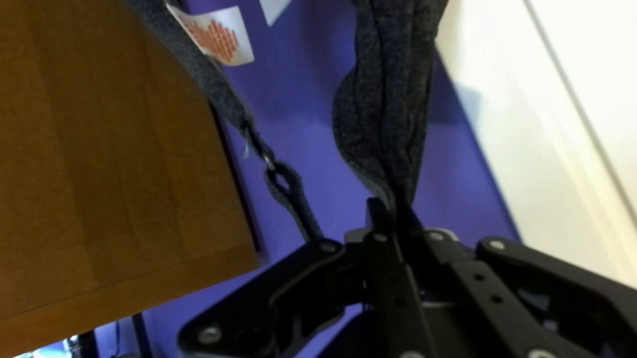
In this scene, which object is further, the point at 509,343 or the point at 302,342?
the point at 302,342

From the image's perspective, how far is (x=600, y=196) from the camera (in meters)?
0.189

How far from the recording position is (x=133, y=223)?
38.8cm

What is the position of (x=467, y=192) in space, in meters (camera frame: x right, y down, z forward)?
(0.098, 0.007, 0.244)

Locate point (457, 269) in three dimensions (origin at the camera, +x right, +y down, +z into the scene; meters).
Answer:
(0.037, 0.024, 0.100)

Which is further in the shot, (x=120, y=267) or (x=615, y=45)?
(x=120, y=267)

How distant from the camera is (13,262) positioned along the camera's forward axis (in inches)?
12.28

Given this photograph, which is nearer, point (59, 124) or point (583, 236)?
point (583, 236)

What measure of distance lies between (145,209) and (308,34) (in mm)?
255

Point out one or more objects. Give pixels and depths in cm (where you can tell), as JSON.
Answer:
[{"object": "loose strap", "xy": [224, 97]}, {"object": "purple wall", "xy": [298, 129], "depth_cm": 37.3}]

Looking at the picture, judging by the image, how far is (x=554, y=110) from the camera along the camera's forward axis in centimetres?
20.0

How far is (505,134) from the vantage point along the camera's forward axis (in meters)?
0.221

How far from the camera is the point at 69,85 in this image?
0.396 metres

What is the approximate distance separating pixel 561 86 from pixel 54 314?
41.5 centimetres

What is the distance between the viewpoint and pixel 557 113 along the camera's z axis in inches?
7.85

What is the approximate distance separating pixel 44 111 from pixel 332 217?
0.312 m

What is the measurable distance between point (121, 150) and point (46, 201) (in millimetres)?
90

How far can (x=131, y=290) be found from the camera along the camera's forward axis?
0.360m
